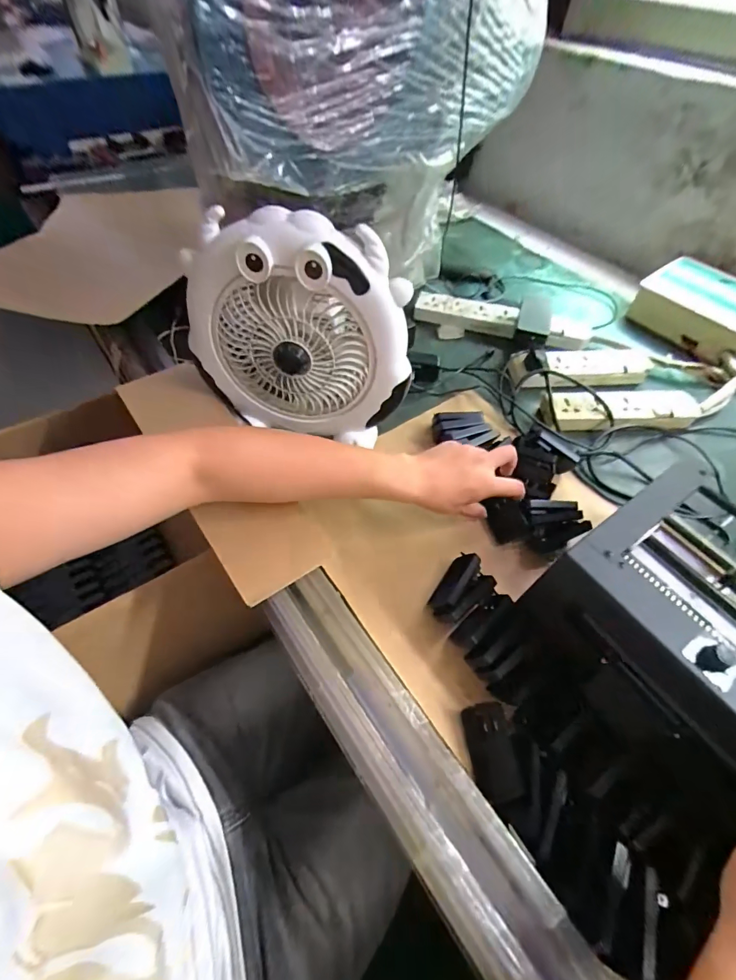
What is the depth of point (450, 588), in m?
0.43
